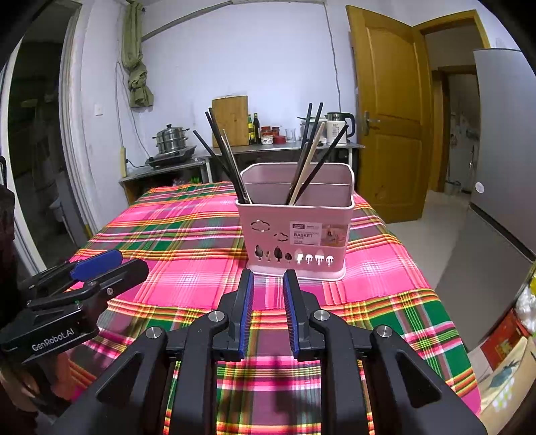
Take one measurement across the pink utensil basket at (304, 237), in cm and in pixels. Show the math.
Physical size ≈ 13.7 cm
Edges: (240, 221), (350, 221)
Size in pixels = 350 - 240 = 110 px
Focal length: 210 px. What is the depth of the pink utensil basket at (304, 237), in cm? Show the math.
Depth = focal length * physical size / size in pixels = 210 * 13.7 / 110 = 26.2 cm
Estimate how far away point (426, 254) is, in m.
1.263
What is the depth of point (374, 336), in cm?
6.2
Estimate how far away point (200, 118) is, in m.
1.555
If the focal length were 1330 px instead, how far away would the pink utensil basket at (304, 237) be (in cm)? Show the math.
Depth = focal length * physical size / size in pixels = 1330 * 13.7 / 110 = 165.6 cm
